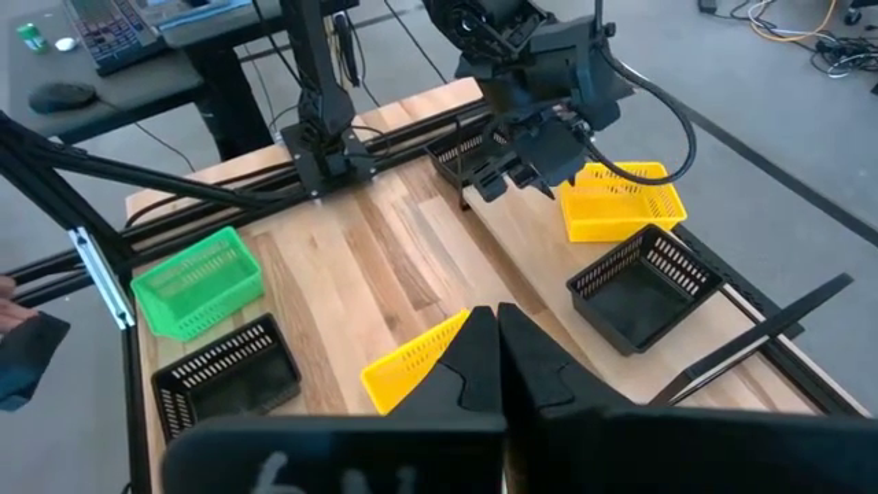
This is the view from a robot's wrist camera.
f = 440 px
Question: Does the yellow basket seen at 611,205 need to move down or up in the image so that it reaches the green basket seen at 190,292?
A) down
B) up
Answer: A

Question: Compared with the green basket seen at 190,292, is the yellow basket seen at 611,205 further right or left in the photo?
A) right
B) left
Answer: A

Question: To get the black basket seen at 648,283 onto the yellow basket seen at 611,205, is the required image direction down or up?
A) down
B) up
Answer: B

